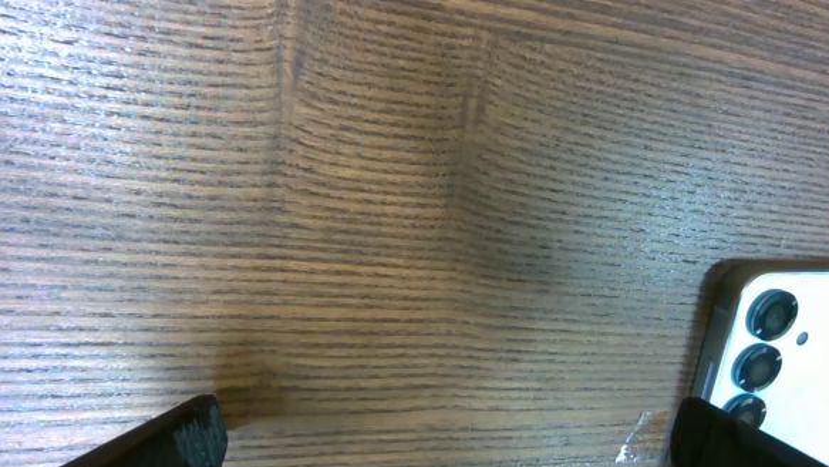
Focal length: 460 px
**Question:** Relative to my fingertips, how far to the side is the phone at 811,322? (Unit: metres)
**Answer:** Roughly 0.102 metres to the right.

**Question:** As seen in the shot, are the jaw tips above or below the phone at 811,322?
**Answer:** In the shot, the jaw tips are below the phone at 811,322.

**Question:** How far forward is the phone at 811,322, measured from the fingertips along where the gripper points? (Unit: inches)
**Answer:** I'd say 1.5 inches.

